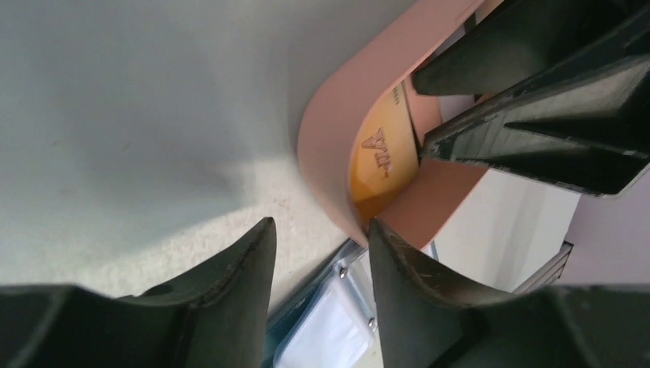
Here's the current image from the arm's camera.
the point at (184, 125) distance from lens: 0.13 m.
sensor-to-point at (260, 316) distance: 0.10 m.
distant one of the point at (522, 28), the point at (404, 212): The point at (404, 212).
the point at (522, 28) / the point at (184, 125) distance: 0.16 m.
